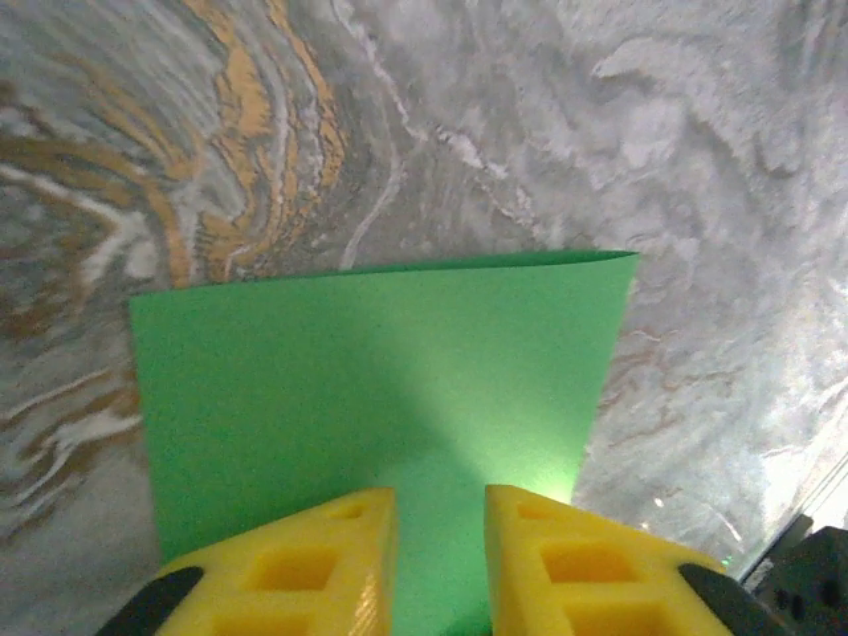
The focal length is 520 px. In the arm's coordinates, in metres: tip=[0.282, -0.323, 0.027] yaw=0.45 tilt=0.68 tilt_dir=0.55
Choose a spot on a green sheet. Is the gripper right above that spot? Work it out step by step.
Green sheet: at (433, 380)
Where the gripper would land: (402, 483)
Error right in the image ≈ 0.006 m
Error up in the image ≈ 0.020 m
Image right, in the arm's axes = (cos(yaw), sin(yaw)) = (cos(0.45), sin(0.45)) = (0.900, 0.435)
Image up, in the arm's axes = (-sin(yaw), cos(yaw)) = (-0.435, 0.900)
Move = error right × image right + error up × image up = 0.006 × (0.900, 0.435) + 0.020 × (-0.435, 0.900) = (-0.003, 0.021) m
New position = tip + move = (0.282, -0.323) + (-0.003, 0.021) = (0.279, -0.302) m
Distance to move = √((-0.003)² + 0.021²) = 0.021 m
Lined up (within 0.02 m)? 0.021 ≥ 0.02, so no
